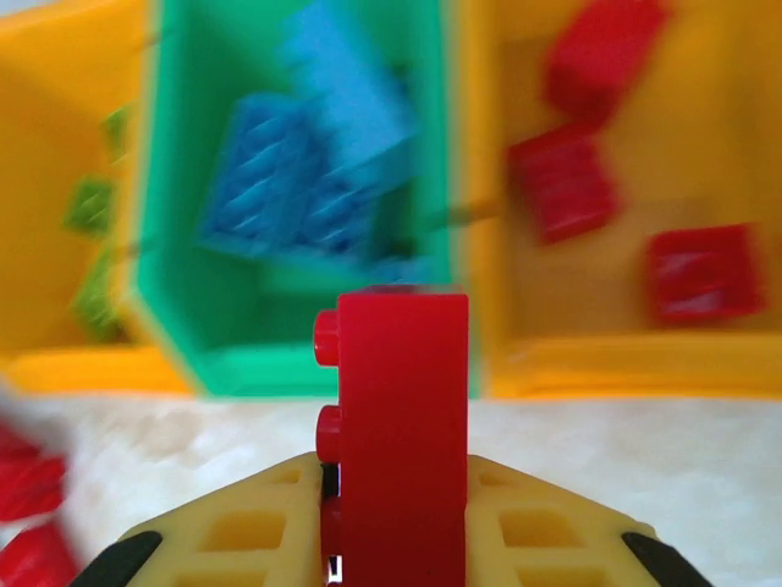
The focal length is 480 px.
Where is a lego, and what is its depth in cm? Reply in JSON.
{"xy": [701, 269], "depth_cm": 17.2}
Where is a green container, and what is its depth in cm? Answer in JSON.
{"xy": [235, 317], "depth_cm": 22.1}
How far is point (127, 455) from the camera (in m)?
0.261
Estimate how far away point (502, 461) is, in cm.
20.4
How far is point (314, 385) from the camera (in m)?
0.189
